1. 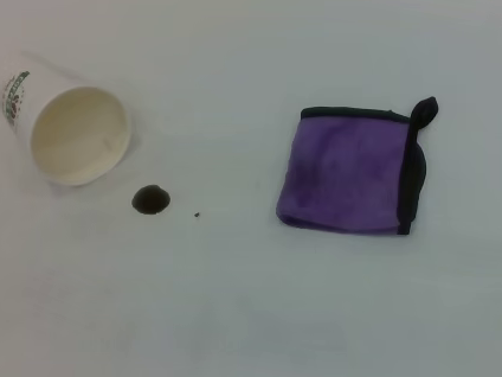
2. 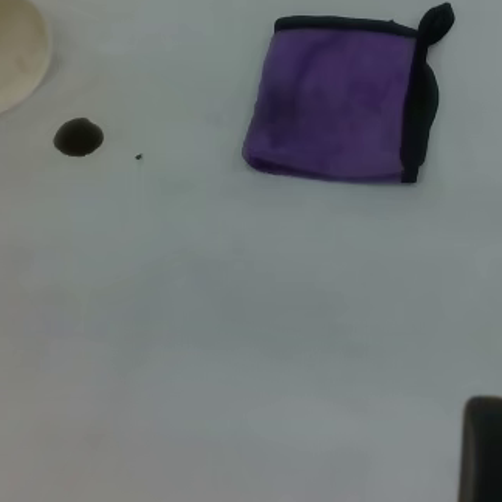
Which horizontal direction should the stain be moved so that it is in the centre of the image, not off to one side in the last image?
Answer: right
